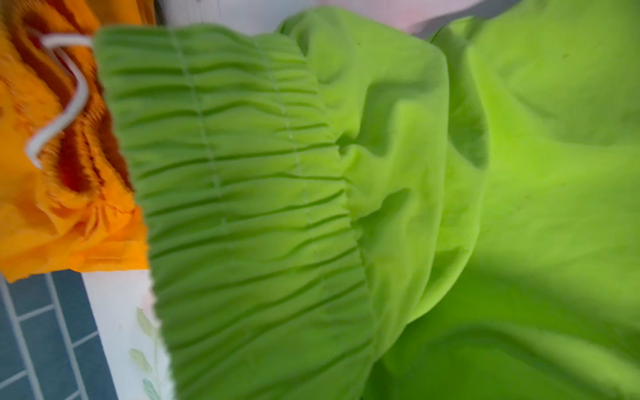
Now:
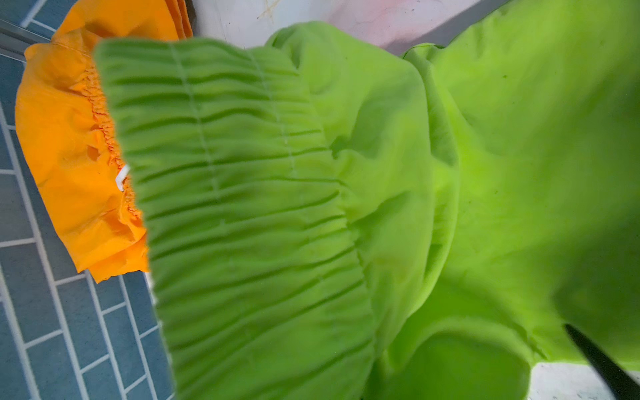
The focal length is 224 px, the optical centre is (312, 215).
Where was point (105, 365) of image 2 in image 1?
[20, 384]
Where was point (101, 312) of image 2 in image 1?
[17, 318]
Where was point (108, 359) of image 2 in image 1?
[25, 376]
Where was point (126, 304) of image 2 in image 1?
[54, 307]
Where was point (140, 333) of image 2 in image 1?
[73, 342]
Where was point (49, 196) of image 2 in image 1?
out of view
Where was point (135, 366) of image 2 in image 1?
[64, 382]
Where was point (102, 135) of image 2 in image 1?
[8, 89]
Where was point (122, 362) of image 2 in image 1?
[46, 378]
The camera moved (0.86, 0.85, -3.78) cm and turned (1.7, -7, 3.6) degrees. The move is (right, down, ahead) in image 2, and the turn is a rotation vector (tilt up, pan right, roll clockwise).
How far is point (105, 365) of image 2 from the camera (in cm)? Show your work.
Match in image 1: (20, 384)
Lens distortion: small, but non-square pixels can throw off triangulation
Depth ≈ 35.9 cm
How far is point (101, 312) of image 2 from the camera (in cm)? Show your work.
Match in image 1: (17, 318)
Lens distortion: small, but non-square pixels can throw off triangulation
Depth ≈ 37.1 cm
